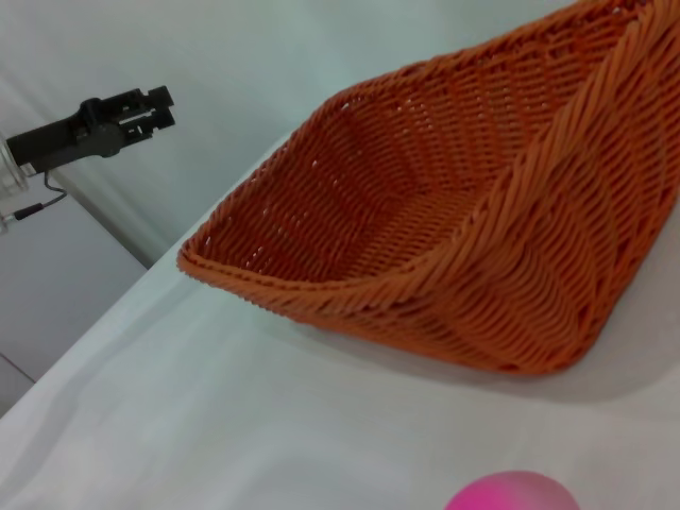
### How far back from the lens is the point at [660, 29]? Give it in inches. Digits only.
9.2

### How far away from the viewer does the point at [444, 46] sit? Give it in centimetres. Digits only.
65.5

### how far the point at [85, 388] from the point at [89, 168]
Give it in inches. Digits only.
42.4

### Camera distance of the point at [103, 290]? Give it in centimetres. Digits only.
163.0

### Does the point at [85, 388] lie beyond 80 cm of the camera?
no

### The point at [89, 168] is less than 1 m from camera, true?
no

